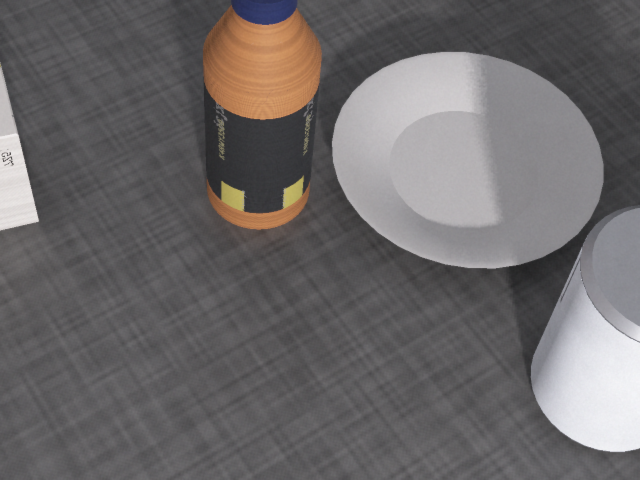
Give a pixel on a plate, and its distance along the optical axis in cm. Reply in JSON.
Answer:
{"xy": [467, 160], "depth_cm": 66.4}

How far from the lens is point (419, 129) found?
2.211 ft

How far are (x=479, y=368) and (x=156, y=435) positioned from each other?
0.164 m

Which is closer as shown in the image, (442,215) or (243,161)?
(243,161)

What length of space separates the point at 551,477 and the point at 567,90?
24.7 cm

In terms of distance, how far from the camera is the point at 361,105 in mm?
666

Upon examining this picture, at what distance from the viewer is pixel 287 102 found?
0.552 m

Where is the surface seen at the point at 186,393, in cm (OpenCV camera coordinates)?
(-6.5, 7.5, 57.8)

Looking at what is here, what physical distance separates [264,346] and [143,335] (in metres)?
0.061

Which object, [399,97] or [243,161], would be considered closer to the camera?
[243,161]

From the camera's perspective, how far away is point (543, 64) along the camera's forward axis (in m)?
0.713

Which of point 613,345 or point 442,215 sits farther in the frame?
point 442,215

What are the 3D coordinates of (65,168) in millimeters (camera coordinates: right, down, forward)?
(-139, -39, 648)

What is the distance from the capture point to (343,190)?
629 mm

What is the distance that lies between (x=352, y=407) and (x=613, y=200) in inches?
7.78

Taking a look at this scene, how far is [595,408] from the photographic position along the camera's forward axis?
54.1 cm

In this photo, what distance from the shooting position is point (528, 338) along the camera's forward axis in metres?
0.607

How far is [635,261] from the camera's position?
0.504 metres
